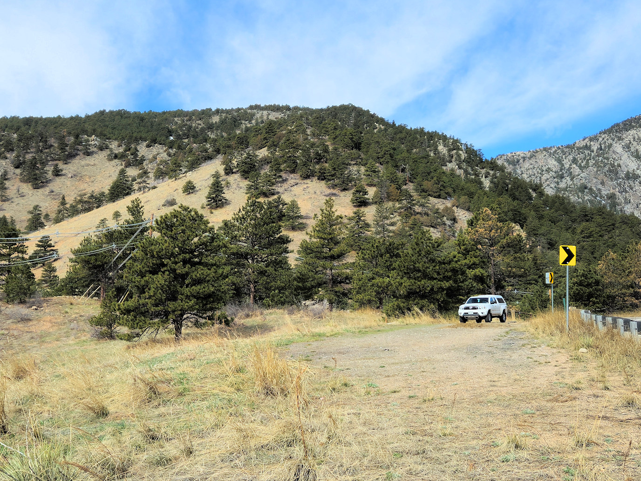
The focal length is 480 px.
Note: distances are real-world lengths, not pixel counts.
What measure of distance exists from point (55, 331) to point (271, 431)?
99.9ft

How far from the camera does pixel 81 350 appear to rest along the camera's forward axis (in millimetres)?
21405

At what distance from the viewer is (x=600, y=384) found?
7.69m

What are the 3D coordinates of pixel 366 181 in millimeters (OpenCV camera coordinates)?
(7424, -9669, 79337)

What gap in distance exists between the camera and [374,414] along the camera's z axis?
19.6 ft

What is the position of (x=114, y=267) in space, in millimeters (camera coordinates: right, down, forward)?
(-15257, 2014, 35120)

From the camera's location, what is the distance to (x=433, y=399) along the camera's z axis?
271 inches

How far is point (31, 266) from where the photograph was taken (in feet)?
157

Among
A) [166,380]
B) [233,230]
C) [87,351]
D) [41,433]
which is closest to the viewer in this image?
[41,433]

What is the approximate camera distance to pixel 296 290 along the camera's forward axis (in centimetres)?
3786

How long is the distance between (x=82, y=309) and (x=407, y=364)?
106 ft

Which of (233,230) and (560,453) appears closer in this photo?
(560,453)

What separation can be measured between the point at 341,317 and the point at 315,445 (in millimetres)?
20273

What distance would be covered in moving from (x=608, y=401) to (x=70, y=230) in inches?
3083

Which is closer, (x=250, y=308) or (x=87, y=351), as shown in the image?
(x=87, y=351)

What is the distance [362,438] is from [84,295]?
42513 mm

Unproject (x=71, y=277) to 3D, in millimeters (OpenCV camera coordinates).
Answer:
(-22746, 3337, 43263)

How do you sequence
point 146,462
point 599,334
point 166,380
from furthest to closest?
point 599,334 > point 166,380 > point 146,462

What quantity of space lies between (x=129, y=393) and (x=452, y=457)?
15.3 ft

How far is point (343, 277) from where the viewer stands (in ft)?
130

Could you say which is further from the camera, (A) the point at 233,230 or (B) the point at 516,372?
(A) the point at 233,230

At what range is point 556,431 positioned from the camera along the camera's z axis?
17.1ft

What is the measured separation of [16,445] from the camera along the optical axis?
14.9 feet
